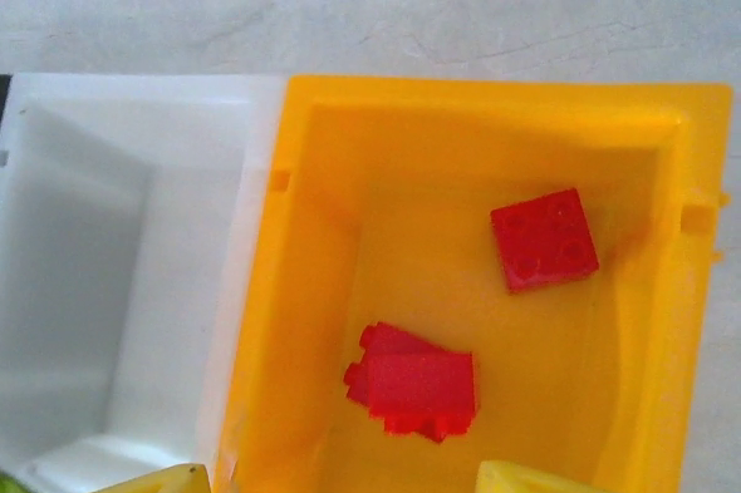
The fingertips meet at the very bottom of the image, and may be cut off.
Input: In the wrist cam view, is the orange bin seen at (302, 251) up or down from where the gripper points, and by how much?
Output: 0.016 meters up.
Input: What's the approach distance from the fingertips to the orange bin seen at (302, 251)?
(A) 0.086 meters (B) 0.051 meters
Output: (A) 0.086 meters
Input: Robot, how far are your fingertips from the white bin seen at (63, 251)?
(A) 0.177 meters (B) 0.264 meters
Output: (A) 0.177 meters
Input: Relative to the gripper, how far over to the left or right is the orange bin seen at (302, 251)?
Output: 0.012 meters to the left.
